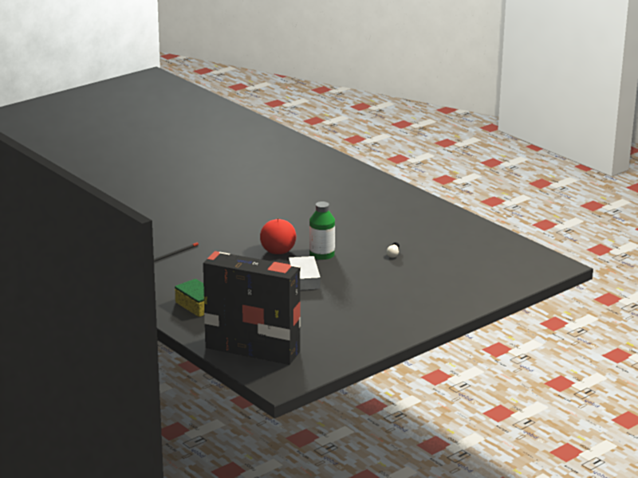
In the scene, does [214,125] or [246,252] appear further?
[214,125]

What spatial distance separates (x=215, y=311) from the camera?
316.2cm

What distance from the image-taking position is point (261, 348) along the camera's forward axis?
3159mm

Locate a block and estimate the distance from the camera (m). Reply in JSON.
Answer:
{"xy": [307, 272], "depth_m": 3.455}

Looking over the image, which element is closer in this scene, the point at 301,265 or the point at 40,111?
the point at 301,265

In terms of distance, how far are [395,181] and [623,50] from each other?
1.631 m

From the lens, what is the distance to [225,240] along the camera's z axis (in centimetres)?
365.5

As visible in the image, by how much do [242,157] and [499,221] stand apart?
1.329 metres

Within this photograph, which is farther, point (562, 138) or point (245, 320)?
point (562, 138)

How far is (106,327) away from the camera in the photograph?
283.4 centimetres

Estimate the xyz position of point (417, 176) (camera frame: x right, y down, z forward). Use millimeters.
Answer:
(343, -218, 5485)

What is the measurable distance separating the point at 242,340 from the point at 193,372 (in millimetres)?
1146

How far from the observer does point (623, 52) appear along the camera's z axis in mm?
5291

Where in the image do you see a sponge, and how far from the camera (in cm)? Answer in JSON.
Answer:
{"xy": [191, 296], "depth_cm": 332.5}

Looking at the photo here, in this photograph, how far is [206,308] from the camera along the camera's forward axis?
316.7cm

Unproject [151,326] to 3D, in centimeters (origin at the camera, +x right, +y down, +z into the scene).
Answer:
(-28.9, 15.1, 272.3)

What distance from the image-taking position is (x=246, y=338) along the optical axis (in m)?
3.162

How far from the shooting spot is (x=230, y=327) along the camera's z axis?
316.4cm

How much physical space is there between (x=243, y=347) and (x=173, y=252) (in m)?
0.489
